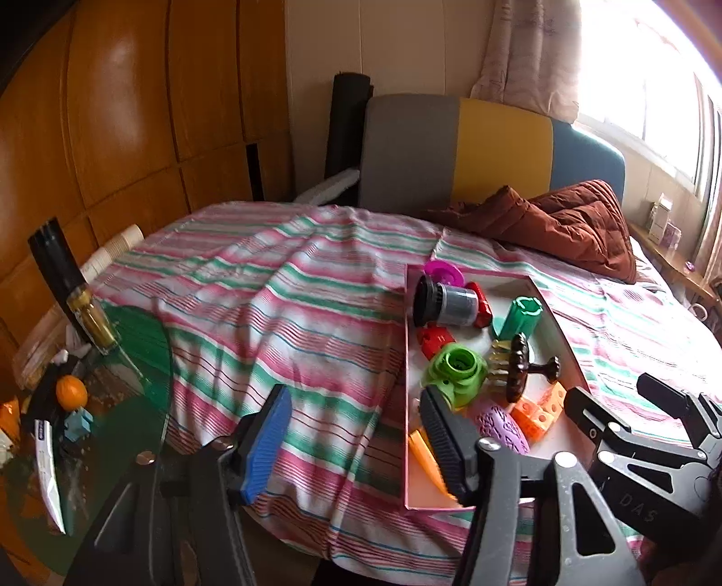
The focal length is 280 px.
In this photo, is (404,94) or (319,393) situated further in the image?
(404,94)

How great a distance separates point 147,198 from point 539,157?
53.51 inches

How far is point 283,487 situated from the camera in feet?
0.60

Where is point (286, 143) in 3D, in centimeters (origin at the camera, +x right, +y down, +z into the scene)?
(-36.6, -91.2, 124.5)

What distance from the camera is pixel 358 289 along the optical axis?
14.72 inches

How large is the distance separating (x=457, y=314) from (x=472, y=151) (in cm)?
87.2

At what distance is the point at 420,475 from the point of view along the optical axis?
0.602ft

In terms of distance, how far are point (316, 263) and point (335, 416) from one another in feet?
0.88

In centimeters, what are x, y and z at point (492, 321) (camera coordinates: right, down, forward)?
(16.5, 0.8, 30.6)

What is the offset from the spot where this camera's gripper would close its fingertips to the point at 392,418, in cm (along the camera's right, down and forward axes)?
(3.2, 5.4, 9.4)

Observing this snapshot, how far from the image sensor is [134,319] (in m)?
0.34

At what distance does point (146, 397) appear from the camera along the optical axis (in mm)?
240

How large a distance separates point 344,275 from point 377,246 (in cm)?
10.3

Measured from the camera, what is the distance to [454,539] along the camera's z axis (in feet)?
0.47

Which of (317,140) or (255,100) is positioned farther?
(317,140)

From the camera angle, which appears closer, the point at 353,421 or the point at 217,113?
the point at 353,421

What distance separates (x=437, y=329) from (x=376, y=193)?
919mm

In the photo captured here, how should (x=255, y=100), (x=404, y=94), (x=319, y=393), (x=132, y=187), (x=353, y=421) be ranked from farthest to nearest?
1. (x=255, y=100)
2. (x=404, y=94)
3. (x=132, y=187)
4. (x=319, y=393)
5. (x=353, y=421)

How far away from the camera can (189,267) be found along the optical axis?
1.468ft

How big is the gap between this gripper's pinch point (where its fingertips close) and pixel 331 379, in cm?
13.2

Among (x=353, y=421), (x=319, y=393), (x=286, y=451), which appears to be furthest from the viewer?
(x=319, y=393)

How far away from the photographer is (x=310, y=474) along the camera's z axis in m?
0.19

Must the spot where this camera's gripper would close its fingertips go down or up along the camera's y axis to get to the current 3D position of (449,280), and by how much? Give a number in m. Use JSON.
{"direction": "up", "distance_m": 0.077}

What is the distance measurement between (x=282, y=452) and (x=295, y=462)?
1.3cm

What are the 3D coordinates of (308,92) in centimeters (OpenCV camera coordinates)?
(-24.0, -115.4, 108.4)

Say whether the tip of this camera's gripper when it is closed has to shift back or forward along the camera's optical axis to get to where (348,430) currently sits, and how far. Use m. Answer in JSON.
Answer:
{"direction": "forward", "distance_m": 0.085}

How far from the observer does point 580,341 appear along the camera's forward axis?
27.7 centimetres
